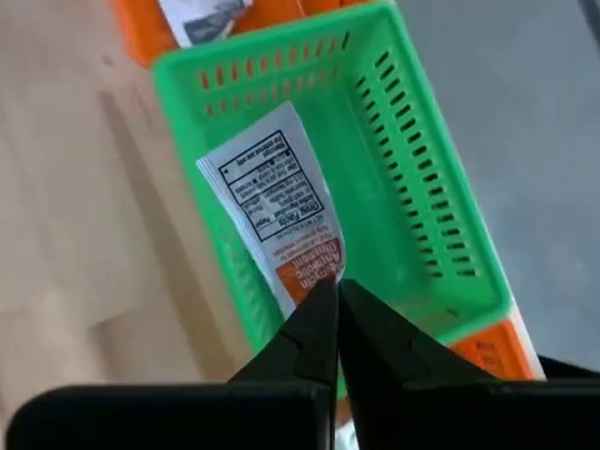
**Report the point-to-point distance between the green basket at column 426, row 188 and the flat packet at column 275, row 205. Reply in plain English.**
The segment joining the green basket at column 426, row 188 and the flat packet at column 275, row 205 has a length of 4.5 inches.

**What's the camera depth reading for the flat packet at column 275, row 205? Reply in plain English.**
The distance between the camera and the flat packet at column 275, row 205 comes out to 4.3 inches.

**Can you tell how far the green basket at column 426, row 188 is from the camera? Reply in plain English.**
The depth of the green basket at column 426, row 188 is 7.8 inches.

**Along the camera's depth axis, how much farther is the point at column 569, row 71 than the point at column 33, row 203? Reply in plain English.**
Behind the point at column 33, row 203, at a greater camera distance, sits the point at column 569, row 71, by 44.0 inches.

